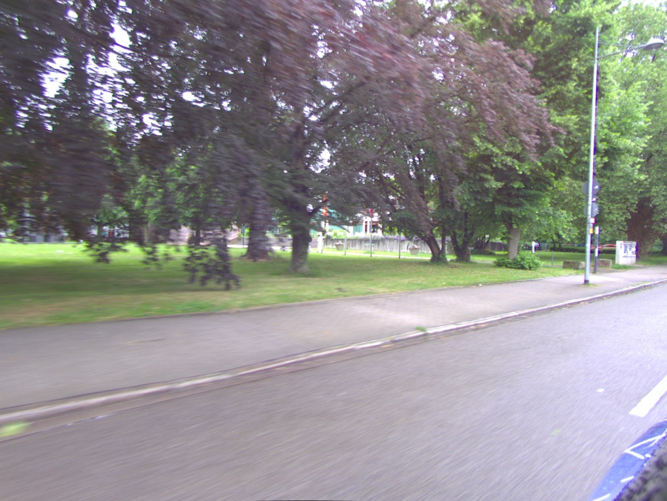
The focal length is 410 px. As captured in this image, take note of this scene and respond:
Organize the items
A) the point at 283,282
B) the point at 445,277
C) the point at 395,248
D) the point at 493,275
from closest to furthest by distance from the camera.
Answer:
the point at 283,282 < the point at 445,277 < the point at 493,275 < the point at 395,248

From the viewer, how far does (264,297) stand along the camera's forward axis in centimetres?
917

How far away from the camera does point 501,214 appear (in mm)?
22031

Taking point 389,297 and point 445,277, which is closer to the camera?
point 389,297

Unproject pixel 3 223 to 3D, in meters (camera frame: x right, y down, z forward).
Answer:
(-11.42, -0.89, 13.60)

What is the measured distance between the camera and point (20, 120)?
4.73 m

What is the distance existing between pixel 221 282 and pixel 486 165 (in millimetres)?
14575

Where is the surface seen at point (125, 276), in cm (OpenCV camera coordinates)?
(-617, 74, 1190)

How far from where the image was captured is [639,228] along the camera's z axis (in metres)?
39.9

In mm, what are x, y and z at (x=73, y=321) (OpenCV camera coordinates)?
(-4074, 1068, 6234)

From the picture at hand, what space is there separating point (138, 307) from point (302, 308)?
3198 mm

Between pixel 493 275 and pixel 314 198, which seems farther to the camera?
pixel 493 275

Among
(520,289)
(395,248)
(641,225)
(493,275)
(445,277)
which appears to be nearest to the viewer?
(520,289)

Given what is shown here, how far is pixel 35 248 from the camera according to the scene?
24012mm

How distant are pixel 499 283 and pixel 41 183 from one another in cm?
1438

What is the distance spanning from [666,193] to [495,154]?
21348mm

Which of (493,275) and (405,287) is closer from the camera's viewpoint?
(405,287)

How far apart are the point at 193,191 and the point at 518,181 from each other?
16818 millimetres

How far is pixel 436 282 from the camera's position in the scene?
44.9ft

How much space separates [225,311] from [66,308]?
274 centimetres

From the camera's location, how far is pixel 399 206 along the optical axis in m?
24.6

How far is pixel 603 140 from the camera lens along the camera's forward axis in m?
19.3

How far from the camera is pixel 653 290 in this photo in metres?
16.8
